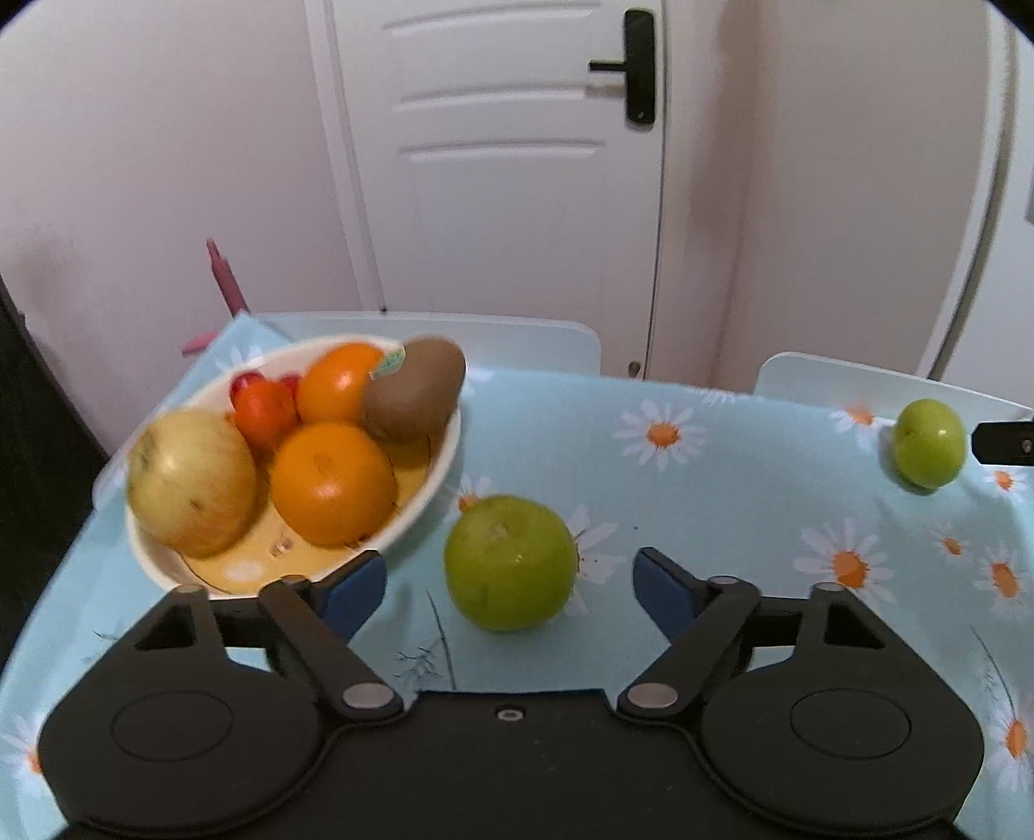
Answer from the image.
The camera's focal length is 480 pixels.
- The kiwi at (414, 398) is the target. Which way does the yellow apple at (192, 482) have to move in the image to reach it, right or left?
= right
- Would the kiwi at (414, 398) be too wide for fingers opened to 2.1cm? (Y/N)
= Y
- If the robot picked up the yellow apple at (192, 482), which horizontal direction would it need to carry it to reach the bowl at (414, 511)?
= right
